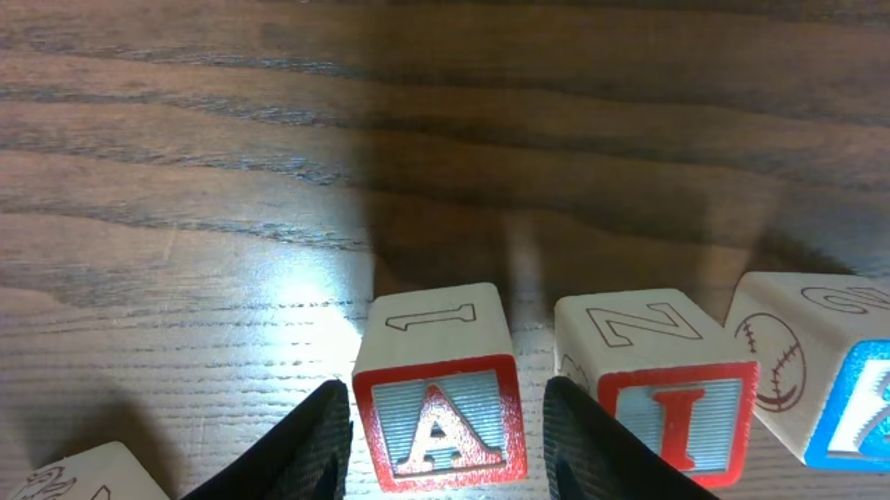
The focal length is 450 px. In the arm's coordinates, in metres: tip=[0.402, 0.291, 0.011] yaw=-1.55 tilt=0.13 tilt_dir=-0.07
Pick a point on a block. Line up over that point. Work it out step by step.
Block: at (434, 375)
Going straight down, the gripper lands at: (439, 413)
Gap right in the image ≈ -0.001 m
Gap up in the image ≈ 0.017 m
Image right, in the arm's axes = (cos(yaw), sin(yaw)) = (cos(-1.55), sin(-1.55)) = (0.021, -1.000)
Image up, in the arm's axes = (-sin(yaw), cos(yaw)) = (1.000, 0.021)
Move = gap right × image right + gap up × image up = -0.001 × (0.021, -1.000) + 0.017 × (1.000, 0.021) = (0.017, 0.001) m
Target = tip + move = (0.402, 0.291) + (0.017, 0.001) = (0.419, 0.292) m
Length of the move = √(0.017² + 0.001²) = 0.017 m
Already lined up (within 0.02 m)? 0.017 < 0.02, so yes
